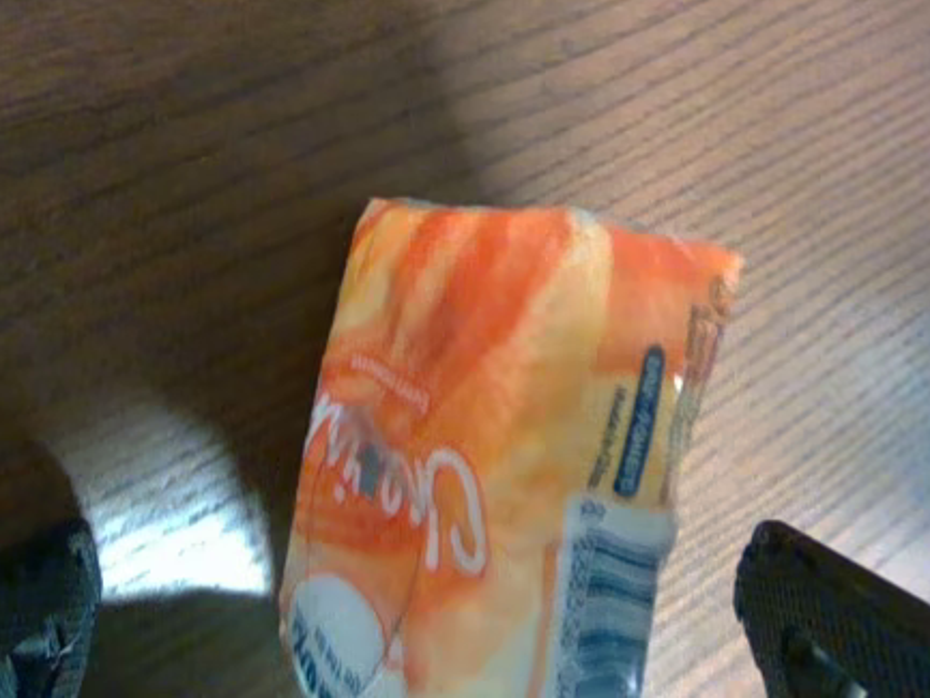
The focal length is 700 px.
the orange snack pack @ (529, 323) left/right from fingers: Right 1 centimetre
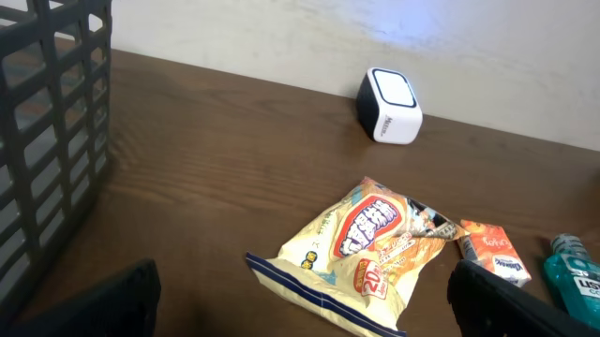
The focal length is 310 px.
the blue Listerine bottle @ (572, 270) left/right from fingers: Right 29 centimetres
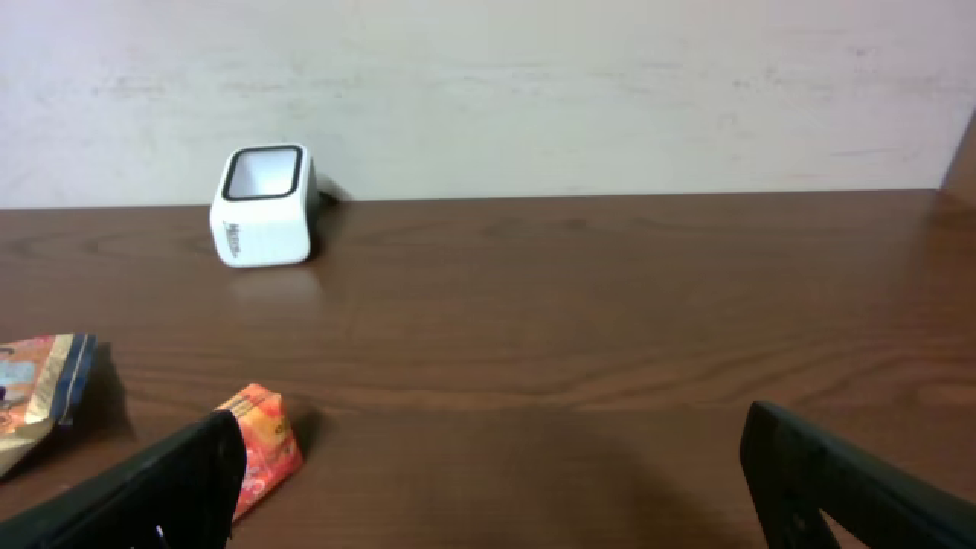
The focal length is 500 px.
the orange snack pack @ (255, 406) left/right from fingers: Left 12 centimetres
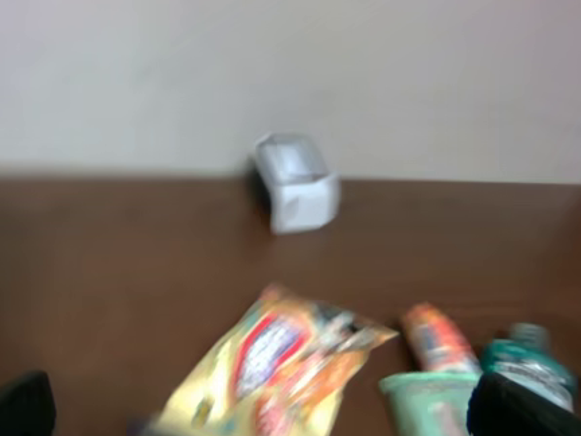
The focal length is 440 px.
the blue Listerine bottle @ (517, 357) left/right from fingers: Right 24 centimetres
